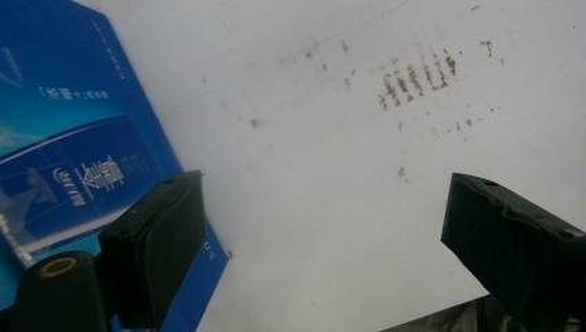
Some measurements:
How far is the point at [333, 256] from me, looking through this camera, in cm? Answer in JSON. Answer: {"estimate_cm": 30}
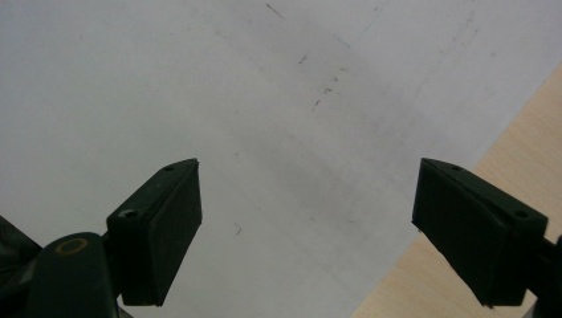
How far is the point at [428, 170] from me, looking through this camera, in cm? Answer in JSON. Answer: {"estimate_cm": 9}
